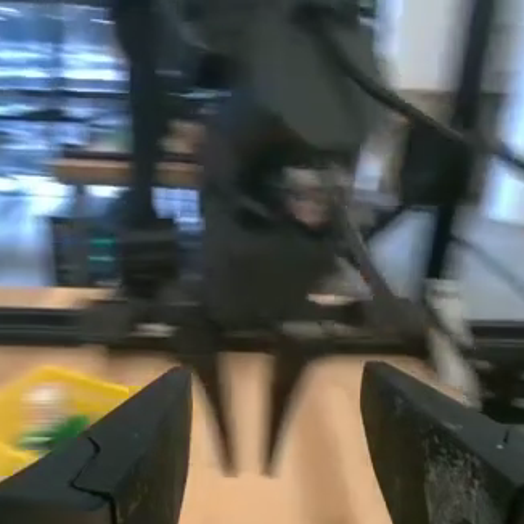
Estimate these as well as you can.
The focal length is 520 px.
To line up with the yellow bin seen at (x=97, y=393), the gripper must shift left.
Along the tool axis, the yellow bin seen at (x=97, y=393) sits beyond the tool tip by 353 mm.
